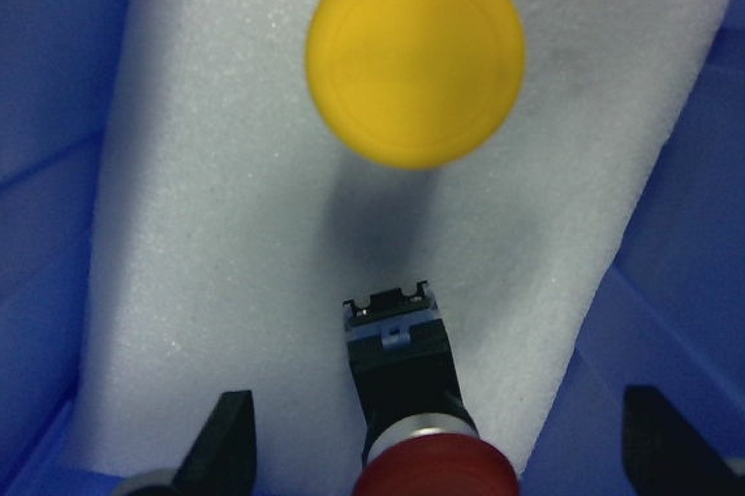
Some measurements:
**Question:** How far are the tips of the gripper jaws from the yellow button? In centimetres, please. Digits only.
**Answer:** 10.2

